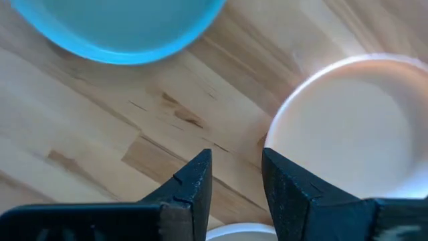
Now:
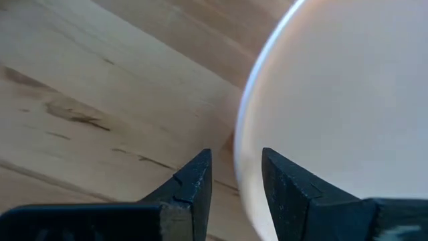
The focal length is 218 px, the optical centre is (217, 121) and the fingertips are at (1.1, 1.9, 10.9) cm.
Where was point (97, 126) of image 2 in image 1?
[197, 125]
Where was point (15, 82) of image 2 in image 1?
[165, 99]
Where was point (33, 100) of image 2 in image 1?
[170, 108]
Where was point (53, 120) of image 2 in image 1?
[177, 119]
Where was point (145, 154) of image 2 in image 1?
[216, 142]
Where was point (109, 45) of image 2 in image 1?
[212, 88]
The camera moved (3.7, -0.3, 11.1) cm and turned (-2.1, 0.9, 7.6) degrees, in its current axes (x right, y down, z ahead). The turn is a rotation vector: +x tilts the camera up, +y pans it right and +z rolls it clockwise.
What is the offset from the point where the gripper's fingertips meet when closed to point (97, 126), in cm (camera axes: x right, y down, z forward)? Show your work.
Match in image 1: (197, 125)
Lens distortion: small
With the camera's turn undone = (197, 125) rotated by (2.1, -0.9, -7.6) degrees = (194, 120)
Parallax in x = 194 - 97 = 97 px
Pixels from centre = 194 - 217 = -23 px
Depth = (focal length × move right - pixels from centre × move ahead) / parallax = (218 × 3.7 - (-23) × 11.1) / 97 = (806.6 - (-255.3)) / 97 = 1061.9 / 97 = 10.9 cm
Right of the camera = (x - centre x) × depth / focal length = (97 - 217) × 10.9 / 218 = -6.0 cm
Down from the camera = (y - centre y) × depth / focal length = (126 - 121) × 10.9 / 218 = 0.2 cm
From the fingertips = (right, down, depth) - fingertips = (-6.0, 0.2, 10.9) - (1.1, 1.9, 10.9) = (-7.1, -1.7, 0.0) cm
Would closing now pinch that exact spot? no
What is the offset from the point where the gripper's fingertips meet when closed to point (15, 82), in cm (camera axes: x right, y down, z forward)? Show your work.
Match in image 1: (165, 99)
Lens distortion: small
With the camera's turn undone = (165, 99) rotated by (2.1, -0.9, -7.6) degrees = (158, 98)
Parallax in x = 158 - 15 = 143 px
Pixels from centre = 158 - 217 = -59 px
Depth = (focal length × move right - pixels from centre × move ahead) / parallax = (218 × 3.7 - (-59) × 11.1) / 143 = (806.6 - (-654.9)) / 143 = 1461.5 / 143 = 10.2 cm
Right of the camera ≈ -9.6 cm
Down from the camera ≈ -1.9 cm
From the fingertips = (right, down, depth) - fingertips = (-9.6, -1.9, 10.2) - (1.1, 1.9, 10.9) = (-10.7, -3.8, -0.7) cm
Would closing now pinch that exact spot? no
